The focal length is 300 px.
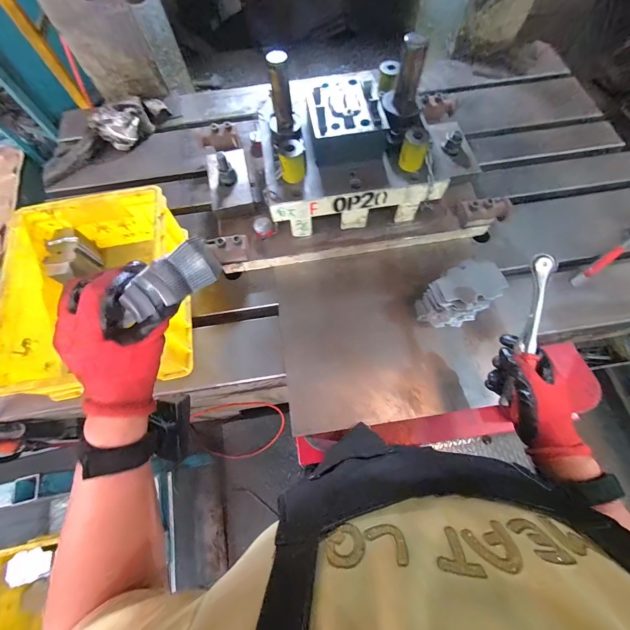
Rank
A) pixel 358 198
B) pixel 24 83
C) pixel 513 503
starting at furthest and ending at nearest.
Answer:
pixel 24 83
pixel 358 198
pixel 513 503

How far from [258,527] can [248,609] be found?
1293 millimetres

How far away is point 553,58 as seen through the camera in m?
1.095

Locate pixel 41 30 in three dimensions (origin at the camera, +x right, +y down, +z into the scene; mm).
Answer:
(-891, -927, 965)

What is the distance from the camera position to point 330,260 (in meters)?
0.604

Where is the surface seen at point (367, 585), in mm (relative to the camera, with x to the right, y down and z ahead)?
(32, 164, 180)

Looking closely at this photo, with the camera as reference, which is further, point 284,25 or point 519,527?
point 284,25

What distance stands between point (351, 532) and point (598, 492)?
329 millimetres

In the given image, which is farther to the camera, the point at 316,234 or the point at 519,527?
the point at 316,234

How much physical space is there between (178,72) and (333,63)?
0.900 m

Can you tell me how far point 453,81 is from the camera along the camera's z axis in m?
1.020

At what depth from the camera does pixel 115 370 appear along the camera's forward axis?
10.11 inches

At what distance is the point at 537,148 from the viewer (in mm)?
719

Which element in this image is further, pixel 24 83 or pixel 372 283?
pixel 24 83

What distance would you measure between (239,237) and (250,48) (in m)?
1.771

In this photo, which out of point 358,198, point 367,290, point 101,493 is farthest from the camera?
point 367,290

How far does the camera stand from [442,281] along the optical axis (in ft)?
1.630

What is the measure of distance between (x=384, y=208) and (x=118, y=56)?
878 millimetres

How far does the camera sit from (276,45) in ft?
5.364

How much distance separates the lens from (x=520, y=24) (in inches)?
39.43

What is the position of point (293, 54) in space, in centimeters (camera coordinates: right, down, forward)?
(-12.0, -143.6, 163.4)

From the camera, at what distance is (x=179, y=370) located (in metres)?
0.536

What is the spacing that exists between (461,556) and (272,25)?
219.3 cm
